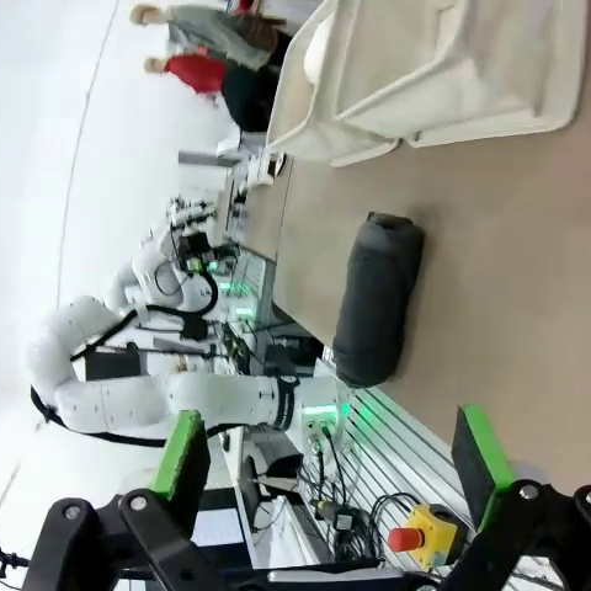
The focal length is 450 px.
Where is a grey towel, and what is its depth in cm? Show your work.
Pixel: (376, 315)
Endpoints: (357, 387), (394, 216)
Size in the image = √((394 - 357)² + (387 - 216)²) = 175 px
Physical size ≈ 20.7 cm
Depth = focal length × physical size / size in the image = 450 × 20.7 / 175 = 53.2 cm
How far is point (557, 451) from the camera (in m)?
0.303
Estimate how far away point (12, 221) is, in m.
3.760
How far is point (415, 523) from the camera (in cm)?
60.5
